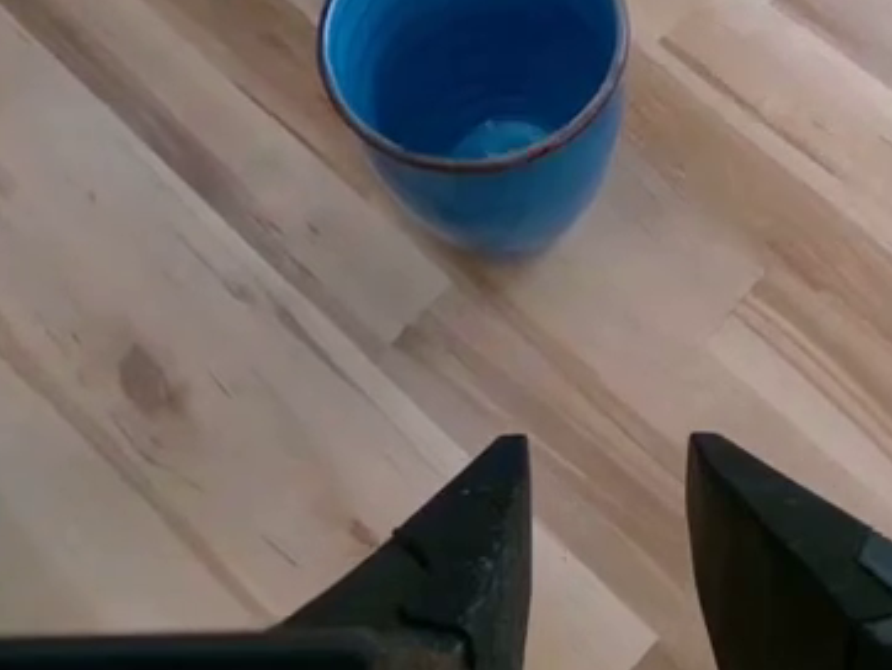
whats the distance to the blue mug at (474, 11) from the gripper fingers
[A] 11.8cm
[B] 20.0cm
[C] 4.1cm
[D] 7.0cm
[B]
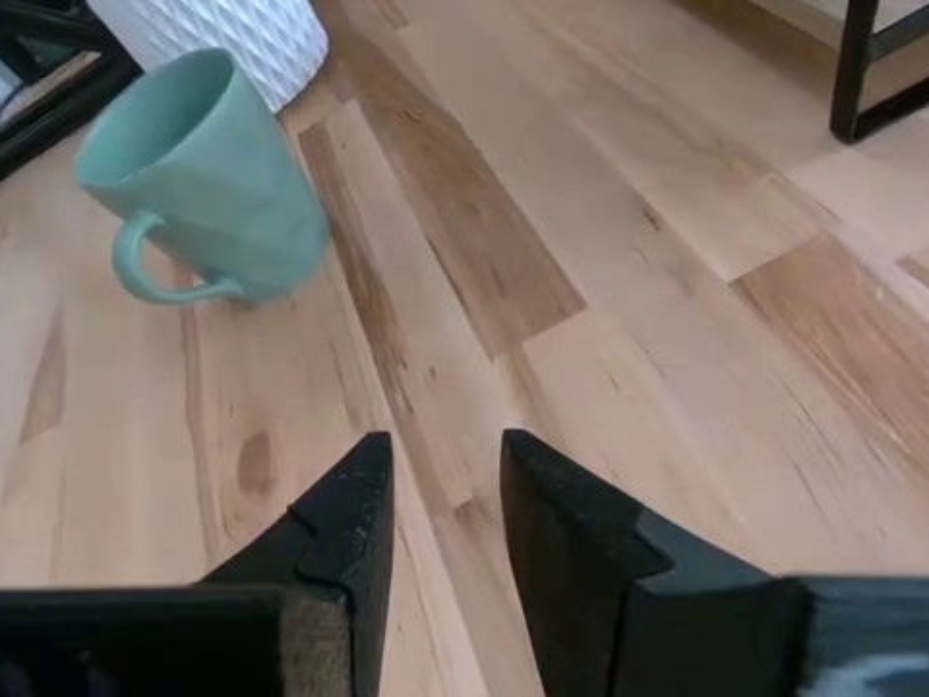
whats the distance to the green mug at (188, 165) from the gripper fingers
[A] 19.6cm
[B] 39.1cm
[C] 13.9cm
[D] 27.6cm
[A]
